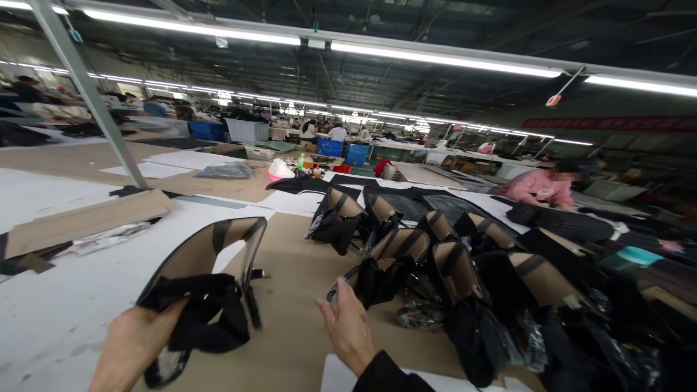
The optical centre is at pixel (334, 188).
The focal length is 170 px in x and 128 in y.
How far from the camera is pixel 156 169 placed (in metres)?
1.231

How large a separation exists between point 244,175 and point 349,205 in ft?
3.162

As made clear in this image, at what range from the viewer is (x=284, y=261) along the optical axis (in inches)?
23.74

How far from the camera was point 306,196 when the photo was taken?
3.698 ft

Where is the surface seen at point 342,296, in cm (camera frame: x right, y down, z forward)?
(1.4, 25.1, 29.7)

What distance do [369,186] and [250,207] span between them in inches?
37.44

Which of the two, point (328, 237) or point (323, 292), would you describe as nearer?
point (323, 292)

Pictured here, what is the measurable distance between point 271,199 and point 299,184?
10.47 inches

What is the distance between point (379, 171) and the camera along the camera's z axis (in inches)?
111.96

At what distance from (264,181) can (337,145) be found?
3.355 metres

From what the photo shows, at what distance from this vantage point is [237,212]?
0.807 meters

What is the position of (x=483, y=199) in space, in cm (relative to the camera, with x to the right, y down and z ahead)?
(145.8, 13.6, 165.6)

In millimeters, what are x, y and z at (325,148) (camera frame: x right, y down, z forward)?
(-235, -1311, 4070)

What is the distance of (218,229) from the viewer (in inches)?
14.54

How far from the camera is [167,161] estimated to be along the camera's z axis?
145.4 centimetres

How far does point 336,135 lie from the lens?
16.077 feet

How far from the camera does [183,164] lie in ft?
4.737

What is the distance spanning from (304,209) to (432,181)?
1564 millimetres

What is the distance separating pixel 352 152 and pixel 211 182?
11.841 ft
